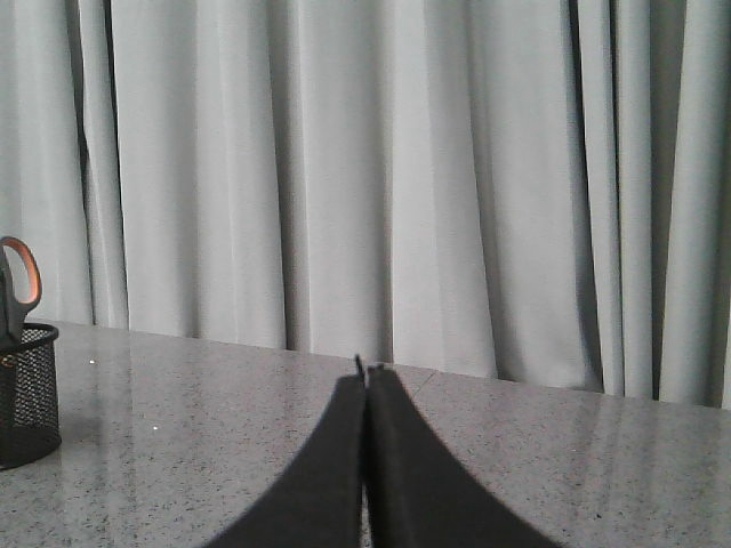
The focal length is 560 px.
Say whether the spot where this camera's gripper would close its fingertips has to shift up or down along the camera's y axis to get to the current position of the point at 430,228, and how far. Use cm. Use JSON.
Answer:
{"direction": "up", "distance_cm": 7.2}

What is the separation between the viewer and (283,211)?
780 millimetres

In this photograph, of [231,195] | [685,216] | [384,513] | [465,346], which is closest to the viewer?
[384,513]

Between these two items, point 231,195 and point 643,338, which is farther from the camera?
point 231,195

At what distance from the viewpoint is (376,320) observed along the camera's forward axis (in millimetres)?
738

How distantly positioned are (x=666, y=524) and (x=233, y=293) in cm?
60.9

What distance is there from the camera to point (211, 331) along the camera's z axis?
2.780 feet

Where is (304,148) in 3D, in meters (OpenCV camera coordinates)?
(-0.084, -0.145, 0.716)

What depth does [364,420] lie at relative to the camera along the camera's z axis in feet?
0.301

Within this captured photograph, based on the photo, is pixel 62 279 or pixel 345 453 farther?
pixel 62 279

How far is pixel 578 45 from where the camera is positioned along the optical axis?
63.5cm

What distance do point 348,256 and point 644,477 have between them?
0.419 metres

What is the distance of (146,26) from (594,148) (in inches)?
24.41

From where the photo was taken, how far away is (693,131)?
23.11 inches

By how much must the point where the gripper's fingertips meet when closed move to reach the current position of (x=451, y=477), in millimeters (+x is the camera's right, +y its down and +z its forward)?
(10, -3, -43)

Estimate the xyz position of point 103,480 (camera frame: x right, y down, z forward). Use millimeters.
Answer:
(-197, 161, 418)

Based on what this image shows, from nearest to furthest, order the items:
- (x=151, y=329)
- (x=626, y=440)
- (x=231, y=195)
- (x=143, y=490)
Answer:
1. (x=143, y=490)
2. (x=626, y=440)
3. (x=231, y=195)
4. (x=151, y=329)

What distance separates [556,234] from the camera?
0.657m

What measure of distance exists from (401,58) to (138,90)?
0.391 metres

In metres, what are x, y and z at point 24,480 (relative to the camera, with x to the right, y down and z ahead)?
(-0.255, 0.161, 0.416)

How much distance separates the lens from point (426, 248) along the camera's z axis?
0.675 m

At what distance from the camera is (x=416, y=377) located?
65.6 centimetres

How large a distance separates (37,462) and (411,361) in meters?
0.415

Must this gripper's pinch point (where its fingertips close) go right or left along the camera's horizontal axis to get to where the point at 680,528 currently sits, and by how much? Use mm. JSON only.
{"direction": "right", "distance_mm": 201}

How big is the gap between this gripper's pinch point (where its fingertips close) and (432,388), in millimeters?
520

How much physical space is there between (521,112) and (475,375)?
0.318 m
